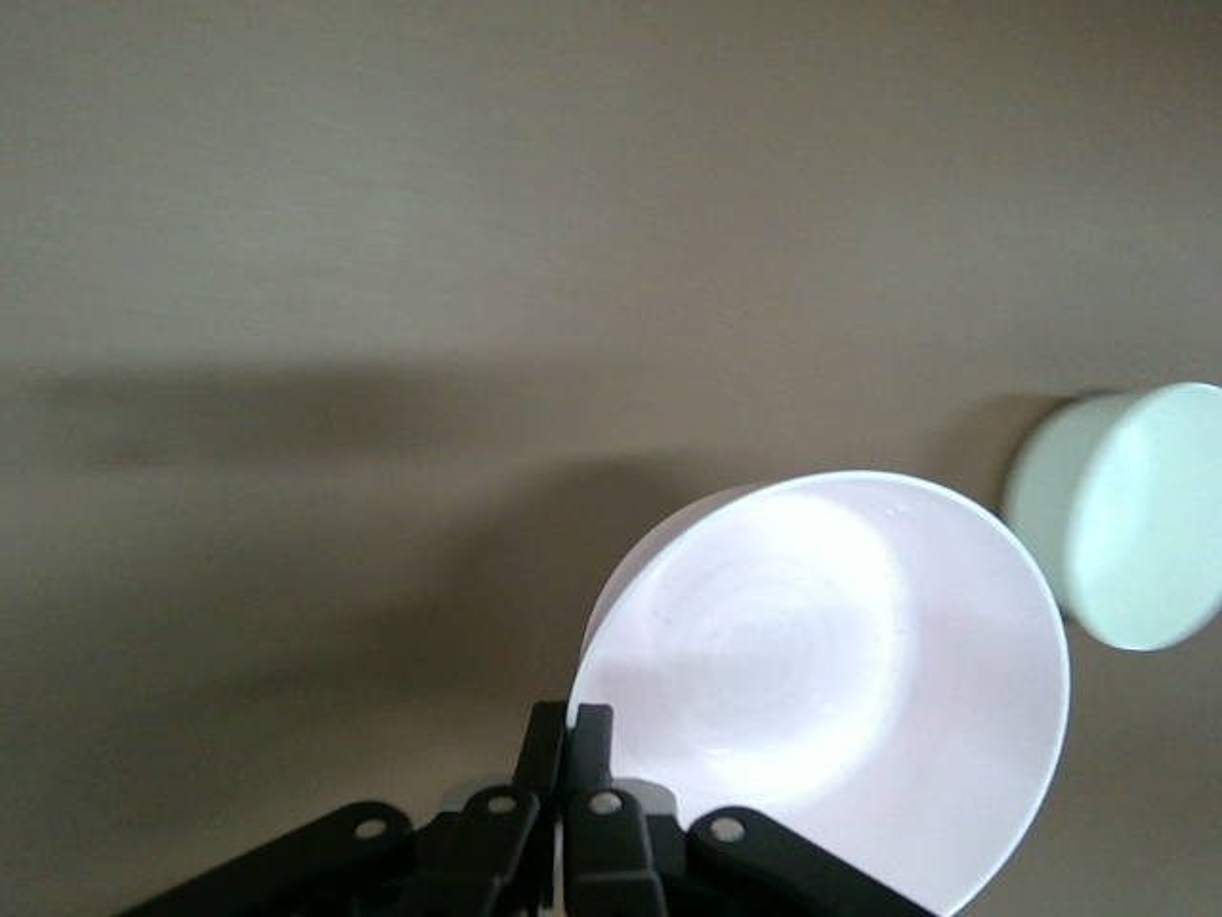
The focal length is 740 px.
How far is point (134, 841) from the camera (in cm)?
23.7
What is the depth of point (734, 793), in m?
0.200
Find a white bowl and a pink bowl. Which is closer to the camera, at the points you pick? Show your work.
White bowl: at (1125, 512), depth: about 36.2 cm
Pink bowl: at (842, 686), depth: about 20.3 cm
Comparison: 20.3 < 36.2
Answer: pink bowl
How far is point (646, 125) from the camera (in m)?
0.256
